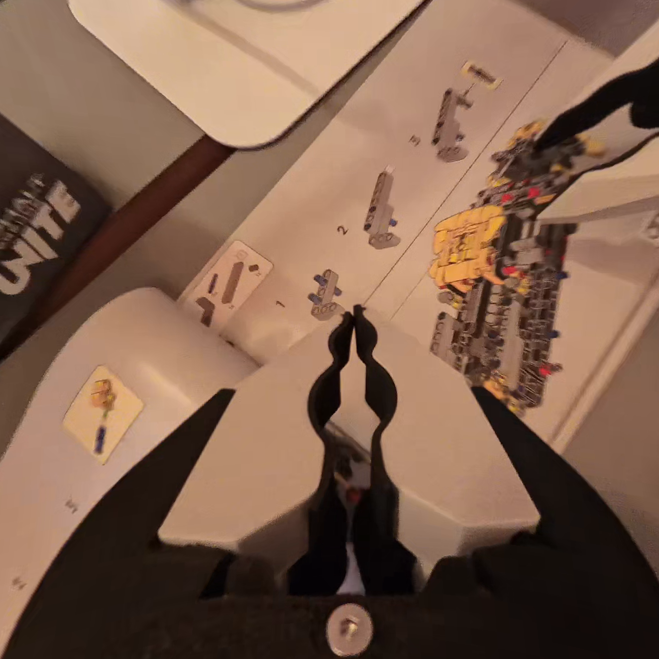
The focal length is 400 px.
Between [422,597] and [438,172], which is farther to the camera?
[438,172]

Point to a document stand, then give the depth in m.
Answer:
(269, 2), 0.240 m

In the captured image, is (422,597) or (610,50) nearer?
(422,597)

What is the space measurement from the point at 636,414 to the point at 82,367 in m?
0.245

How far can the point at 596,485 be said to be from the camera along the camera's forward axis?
17.1 cm

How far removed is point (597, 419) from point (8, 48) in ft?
1.257

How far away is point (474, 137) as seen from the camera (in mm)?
215

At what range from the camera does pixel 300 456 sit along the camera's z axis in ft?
0.254

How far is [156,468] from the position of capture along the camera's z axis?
0.253ft

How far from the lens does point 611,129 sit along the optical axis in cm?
20.8

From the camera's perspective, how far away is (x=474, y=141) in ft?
0.704

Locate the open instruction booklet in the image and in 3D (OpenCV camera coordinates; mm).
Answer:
(321, 204), at (-2, -65, 215)

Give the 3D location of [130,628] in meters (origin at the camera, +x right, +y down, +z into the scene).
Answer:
(-0.026, 0.040, 0.053)

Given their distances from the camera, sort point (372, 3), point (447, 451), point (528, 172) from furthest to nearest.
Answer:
point (372, 3) → point (528, 172) → point (447, 451)

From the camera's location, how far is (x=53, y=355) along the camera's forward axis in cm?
21.2

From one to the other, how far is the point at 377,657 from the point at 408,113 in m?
0.240

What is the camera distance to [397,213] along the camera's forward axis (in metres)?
0.209

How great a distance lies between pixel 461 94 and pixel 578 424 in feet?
0.603

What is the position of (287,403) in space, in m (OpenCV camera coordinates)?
(-0.009, 0.017, 0.091)
